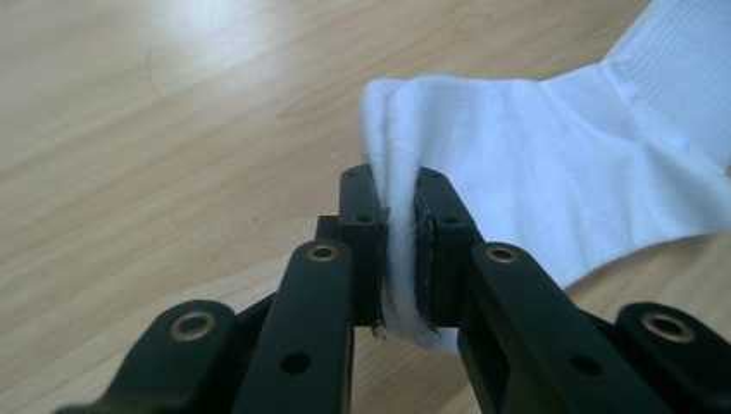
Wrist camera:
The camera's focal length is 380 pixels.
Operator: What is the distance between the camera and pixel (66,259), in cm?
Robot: around 16.1 cm
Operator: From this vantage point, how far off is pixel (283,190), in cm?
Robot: around 18.1 cm
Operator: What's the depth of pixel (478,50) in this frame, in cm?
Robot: around 23.1 cm
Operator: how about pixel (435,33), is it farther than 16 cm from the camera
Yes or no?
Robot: yes
